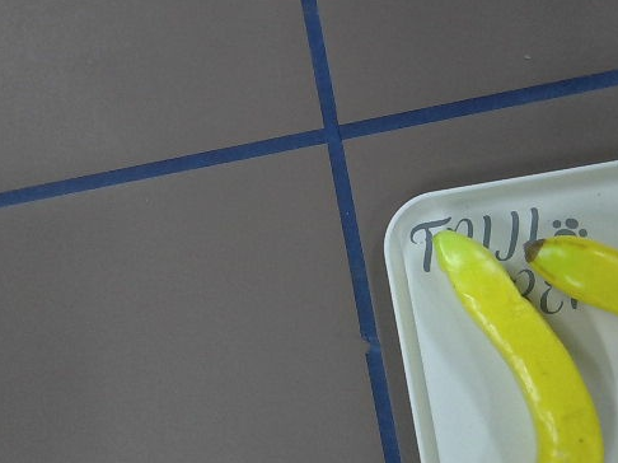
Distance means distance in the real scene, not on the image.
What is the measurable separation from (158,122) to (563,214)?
0.27m

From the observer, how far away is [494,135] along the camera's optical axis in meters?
0.36

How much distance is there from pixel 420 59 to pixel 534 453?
0.25 meters

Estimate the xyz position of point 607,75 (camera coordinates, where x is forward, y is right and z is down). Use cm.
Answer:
(35.5, 18.2, -9.5)

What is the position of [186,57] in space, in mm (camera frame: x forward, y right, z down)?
(395, -82, -117)

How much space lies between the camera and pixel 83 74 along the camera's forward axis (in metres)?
0.41

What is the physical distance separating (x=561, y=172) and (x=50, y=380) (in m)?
0.36

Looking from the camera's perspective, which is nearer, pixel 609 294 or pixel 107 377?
pixel 609 294

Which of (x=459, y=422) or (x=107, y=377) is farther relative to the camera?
(x=107, y=377)

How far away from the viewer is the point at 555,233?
0.36 meters

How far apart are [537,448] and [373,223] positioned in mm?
165

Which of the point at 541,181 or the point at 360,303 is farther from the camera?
the point at 360,303

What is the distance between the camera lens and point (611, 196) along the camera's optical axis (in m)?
0.35

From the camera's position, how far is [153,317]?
398 mm

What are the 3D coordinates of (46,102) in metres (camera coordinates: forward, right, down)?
(0.411, -0.182, -0.090)

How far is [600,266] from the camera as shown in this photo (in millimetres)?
323

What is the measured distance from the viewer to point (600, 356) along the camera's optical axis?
356 mm

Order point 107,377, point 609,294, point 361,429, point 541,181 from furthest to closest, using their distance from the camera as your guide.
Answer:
point 107,377 > point 361,429 > point 541,181 > point 609,294

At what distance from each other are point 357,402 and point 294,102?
19.7 cm

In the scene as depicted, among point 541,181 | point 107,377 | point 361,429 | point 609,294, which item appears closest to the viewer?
point 609,294

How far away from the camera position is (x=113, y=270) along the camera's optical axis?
0.40m

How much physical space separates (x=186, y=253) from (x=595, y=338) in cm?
26.2

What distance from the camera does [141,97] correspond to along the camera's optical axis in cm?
40.0
